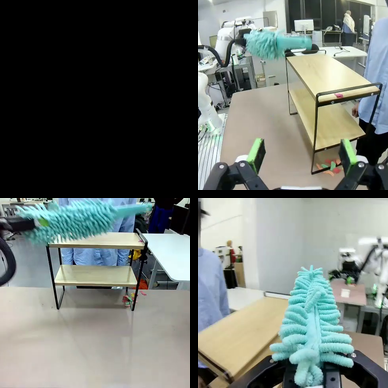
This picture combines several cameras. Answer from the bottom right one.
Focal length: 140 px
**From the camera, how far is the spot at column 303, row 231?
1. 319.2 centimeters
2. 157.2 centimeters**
1.

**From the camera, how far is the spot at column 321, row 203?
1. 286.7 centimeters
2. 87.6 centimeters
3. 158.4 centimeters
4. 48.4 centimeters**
1.

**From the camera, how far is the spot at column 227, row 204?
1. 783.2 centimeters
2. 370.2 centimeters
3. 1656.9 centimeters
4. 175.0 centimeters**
2.

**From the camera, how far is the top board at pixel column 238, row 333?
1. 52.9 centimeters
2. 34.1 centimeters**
2.

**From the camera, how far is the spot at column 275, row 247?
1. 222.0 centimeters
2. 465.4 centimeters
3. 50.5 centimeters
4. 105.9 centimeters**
1.

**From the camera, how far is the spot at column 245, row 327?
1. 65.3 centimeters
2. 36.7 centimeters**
2.

